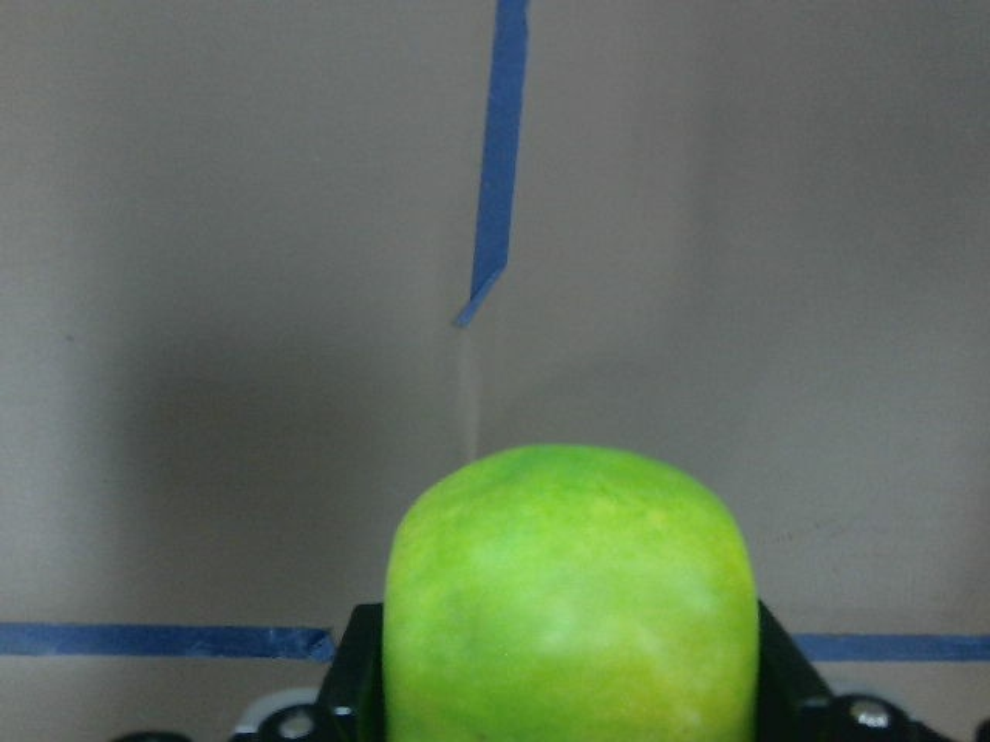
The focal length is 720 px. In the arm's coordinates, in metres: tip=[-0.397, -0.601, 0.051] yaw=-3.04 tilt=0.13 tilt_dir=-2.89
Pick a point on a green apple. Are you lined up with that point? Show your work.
Green apple: at (573, 591)
Going straight down, the gripper lands at: (554, 631)
Offset right in the picture ≈ 0.003 m
Offset up in the picture ≈ 0.011 m
Picture right, in the arm's axes = (cos(yaw), sin(yaw)) = (cos(-3.04), sin(-3.04)) = (-0.995, -0.101)
Picture up, in the arm's axes = (-sin(yaw), cos(yaw)) = (0.101, -0.995)
Move = offset right × picture right + offset up × picture up = 0.003 × (-0.995, -0.101) + 0.011 × (0.101, -0.995) = (-0.002, -0.011) m
Goal = tip + move = (-0.397, -0.601) + (-0.002, -0.011) = (-0.399, -0.612) m
Distance to move = √((-0.002)² + (-0.011)²) = 0.011 m
Lined up (within 0.02 m)? 0.011 < 0.02, so yes
